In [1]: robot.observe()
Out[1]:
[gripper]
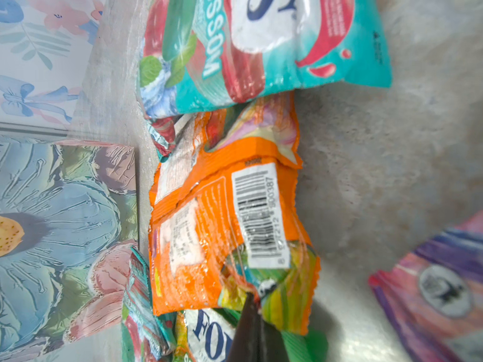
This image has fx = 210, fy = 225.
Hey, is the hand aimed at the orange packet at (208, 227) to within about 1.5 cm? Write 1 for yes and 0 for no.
0
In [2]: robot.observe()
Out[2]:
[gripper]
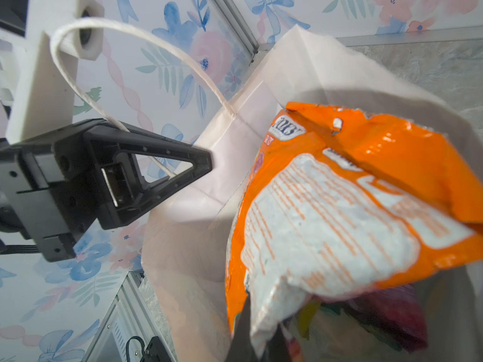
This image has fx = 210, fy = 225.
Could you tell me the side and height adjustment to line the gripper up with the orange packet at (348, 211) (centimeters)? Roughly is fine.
3 right, then 5 up
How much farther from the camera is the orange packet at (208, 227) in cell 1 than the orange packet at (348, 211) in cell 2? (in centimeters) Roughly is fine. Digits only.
3
